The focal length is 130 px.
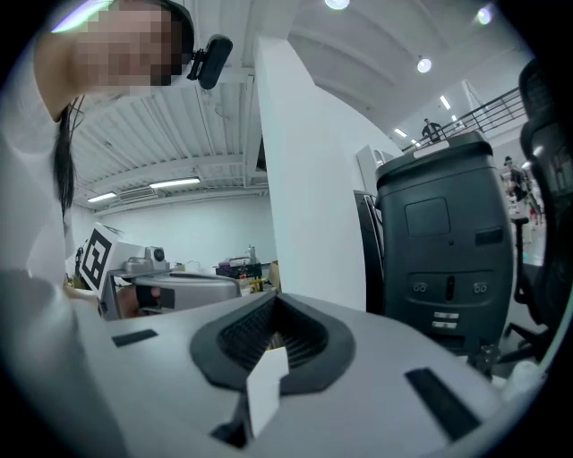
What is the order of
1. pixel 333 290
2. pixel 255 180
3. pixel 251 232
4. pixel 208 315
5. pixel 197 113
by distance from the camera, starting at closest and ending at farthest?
pixel 208 315
pixel 333 290
pixel 197 113
pixel 255 180
pixel 251 232

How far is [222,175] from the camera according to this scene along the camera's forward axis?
117.55 inches

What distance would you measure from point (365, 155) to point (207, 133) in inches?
91.53

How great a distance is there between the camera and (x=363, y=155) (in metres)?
1.56

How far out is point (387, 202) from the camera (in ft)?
1.53

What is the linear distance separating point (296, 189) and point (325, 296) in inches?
12.31

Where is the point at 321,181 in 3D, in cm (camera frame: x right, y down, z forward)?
(12.2, -13.5, 37.8)

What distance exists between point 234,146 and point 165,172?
151.1cm

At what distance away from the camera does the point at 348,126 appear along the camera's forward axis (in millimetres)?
1681

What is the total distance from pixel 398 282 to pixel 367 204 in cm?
54.4

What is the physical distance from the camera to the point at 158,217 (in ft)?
10.51

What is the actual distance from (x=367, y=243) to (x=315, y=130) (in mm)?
696

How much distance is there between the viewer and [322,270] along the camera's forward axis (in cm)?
35.3

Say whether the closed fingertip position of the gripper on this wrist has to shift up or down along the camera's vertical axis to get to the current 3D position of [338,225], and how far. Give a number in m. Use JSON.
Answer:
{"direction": "up", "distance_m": 0.056}

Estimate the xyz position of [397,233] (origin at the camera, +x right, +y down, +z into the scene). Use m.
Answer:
(0.453, 0.023, 0.424)

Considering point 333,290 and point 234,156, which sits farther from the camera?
point 234,156

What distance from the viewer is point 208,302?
0.11m

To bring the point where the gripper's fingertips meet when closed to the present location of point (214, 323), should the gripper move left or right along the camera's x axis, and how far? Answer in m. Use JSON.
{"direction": "left", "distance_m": 0.028}

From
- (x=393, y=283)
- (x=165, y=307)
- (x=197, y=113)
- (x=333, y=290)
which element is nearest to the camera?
(x=165, y=307)

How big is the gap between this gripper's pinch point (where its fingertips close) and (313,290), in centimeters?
28.2

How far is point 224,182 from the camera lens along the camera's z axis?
3363 millimetres

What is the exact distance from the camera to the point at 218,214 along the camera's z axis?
363.8 cm

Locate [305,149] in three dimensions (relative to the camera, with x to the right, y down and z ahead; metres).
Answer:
(0.077, -0.236, 0.376)

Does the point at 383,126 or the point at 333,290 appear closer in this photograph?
the point at 333,290

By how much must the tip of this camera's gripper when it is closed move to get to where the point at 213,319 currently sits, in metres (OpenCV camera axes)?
(-0.029, -0.002, -0.046)

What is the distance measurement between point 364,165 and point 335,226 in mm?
1739

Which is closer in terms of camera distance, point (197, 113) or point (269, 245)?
point (197, 113)
